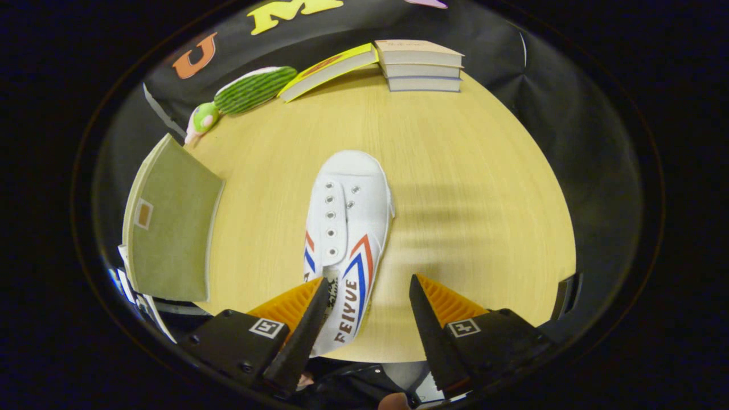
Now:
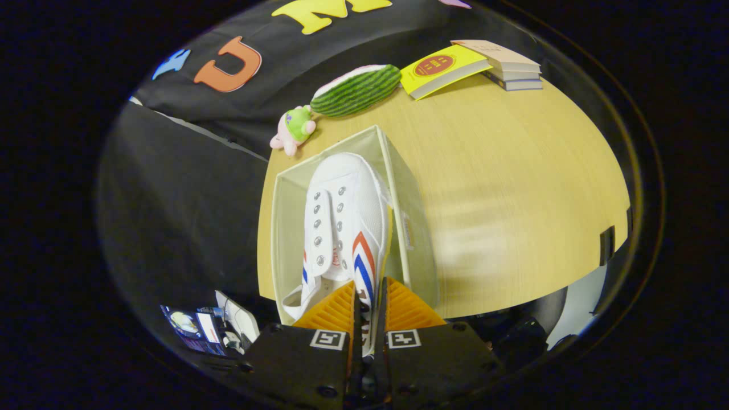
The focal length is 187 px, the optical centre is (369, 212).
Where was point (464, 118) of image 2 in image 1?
[302, 121]
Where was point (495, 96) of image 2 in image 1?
[367, 99]
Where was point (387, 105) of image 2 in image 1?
[264, 106]
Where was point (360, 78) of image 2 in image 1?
[246, 80]
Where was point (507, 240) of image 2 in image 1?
[259, 266]
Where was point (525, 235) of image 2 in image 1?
[281, 268]
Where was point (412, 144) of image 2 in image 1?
[243, 148]
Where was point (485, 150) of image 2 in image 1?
[290, 157]
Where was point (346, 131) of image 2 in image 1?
[226, 129]
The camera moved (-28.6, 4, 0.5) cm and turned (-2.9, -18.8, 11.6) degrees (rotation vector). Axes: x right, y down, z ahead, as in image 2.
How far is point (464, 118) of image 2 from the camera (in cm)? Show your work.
In image 1: (302, 121)
Lens distortion: too large to triangulate
Depth ~ 33.6 cm
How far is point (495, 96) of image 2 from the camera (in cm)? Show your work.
In image 1: (367, 99)
Lens distortion: too large to triangulate
Depth ~ 29.8 cm
